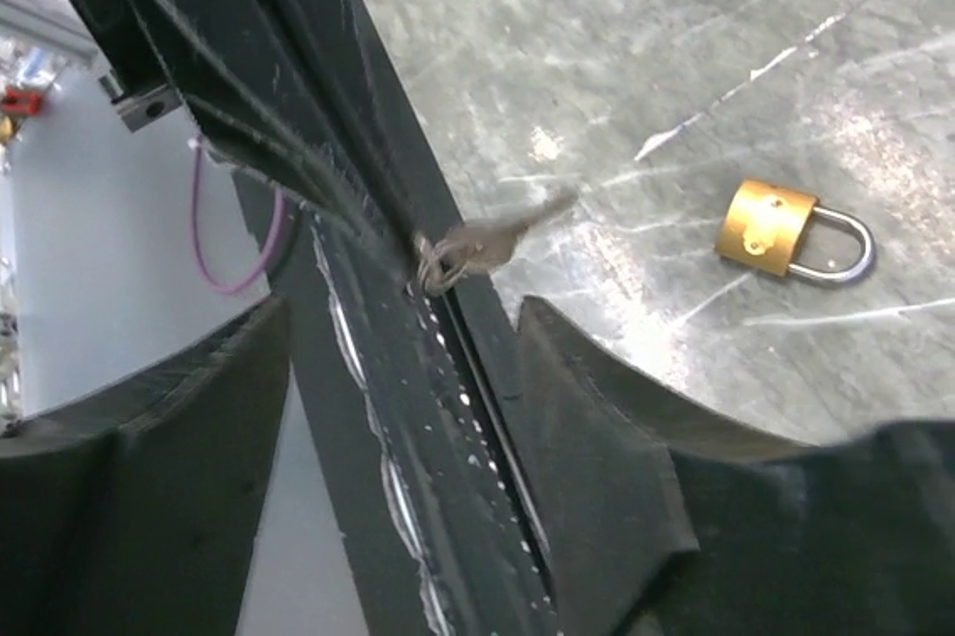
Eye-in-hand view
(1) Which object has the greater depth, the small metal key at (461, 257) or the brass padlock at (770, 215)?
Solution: brass padlock
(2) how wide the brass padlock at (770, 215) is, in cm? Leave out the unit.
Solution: 3.4
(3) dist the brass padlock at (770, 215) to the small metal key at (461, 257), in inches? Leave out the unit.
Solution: 7.1
